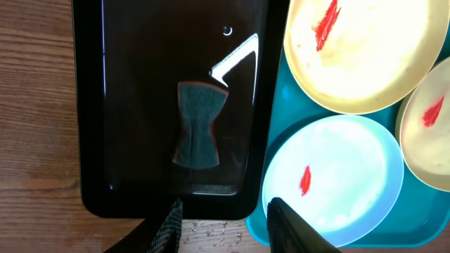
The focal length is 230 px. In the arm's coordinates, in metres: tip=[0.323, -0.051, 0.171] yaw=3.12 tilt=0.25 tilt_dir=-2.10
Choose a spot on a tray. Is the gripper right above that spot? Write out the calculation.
Tray: at (415, 222)
Going straight down, the gripper lands at: (207, 125)
Error right in the picture ≈ 0.313 m
Error up in the picture ≈ -0.162 m
Picture right, in the arm's axes = (cos(yaw), sin(yaw)) = (cos(3.12), sin(3.12)) = (-1.000, 0.022)
Picture up, in the arm's axes = (-sin(yaw), cos(yaw)) = (-0.022, -1.000)
Move = error right × picture right + error up × picture up = 0.313 × (-1.000, 0.022) + (-0.162) × (-0.022, -1.000) = (-0.309, 0.169) m
New position = tip + move = (0.323, -0.051) + (-0.309, 0.169) = (0.014, 0.118) m
Length of the move = √((-0.309)² + 0.169²) = 0.352 m
Lined up (within 0.02 m)? 0.352 ≥ 0.02, so no
